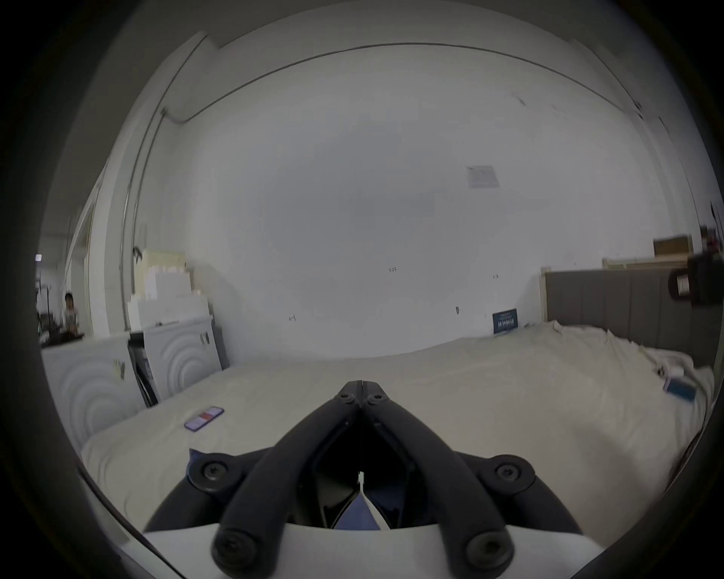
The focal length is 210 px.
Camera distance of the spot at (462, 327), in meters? Roughly 1.148 meters
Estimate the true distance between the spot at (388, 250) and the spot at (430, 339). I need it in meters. Roughly 0.562 meters
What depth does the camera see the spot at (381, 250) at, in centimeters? Roughly 119.3 centimeters
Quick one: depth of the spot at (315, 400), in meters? Roughly 0.689 meters
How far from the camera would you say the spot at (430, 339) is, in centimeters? Roughly 117.2 centimeters
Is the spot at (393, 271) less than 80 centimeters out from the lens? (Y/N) N
